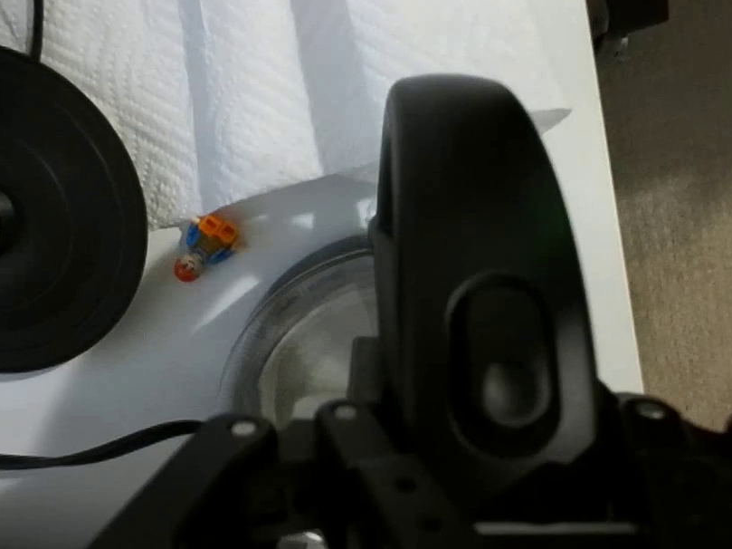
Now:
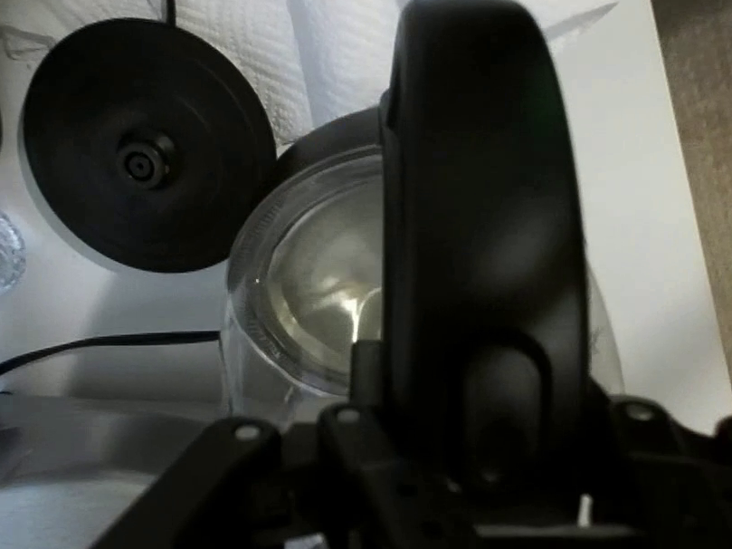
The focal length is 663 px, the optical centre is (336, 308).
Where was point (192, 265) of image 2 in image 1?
[15, 365]
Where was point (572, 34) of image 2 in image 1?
hidden
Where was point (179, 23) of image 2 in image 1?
[46, 60]
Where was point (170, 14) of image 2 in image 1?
[35, 48]
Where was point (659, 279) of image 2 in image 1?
hidden
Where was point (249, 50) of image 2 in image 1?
[130, 107]
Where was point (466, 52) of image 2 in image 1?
moved
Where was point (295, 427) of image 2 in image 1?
on the gripper
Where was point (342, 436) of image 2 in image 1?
on the gripper
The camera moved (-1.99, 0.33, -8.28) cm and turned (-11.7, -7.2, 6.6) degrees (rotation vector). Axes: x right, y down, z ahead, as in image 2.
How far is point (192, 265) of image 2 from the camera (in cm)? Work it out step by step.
Match in image 1: (15, 365)
Lens distortion: small
Corrected for the turn = (15, 365) rotated by (11.7, 7.2, -6.6) degrees = (113, 260)
Shift in x = 113 − 192 = -79 px
Pixels from centre = 113 − 336 = -223 px
Depth = (focal length × move right − pixels from centre × move ahead) ÷ shift = (663 × (-1.99) − (-223) × (-8.28)) ÷ (-79) = (-1319.37 − 1846.44) ÷ (-79) = -3165.81 ÷ (-79) = 40.1 cm
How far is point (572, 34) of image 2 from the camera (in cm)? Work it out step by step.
Match in image 1: hidden, so can't triangulate
Depth by eye ≈ 34.2 cm
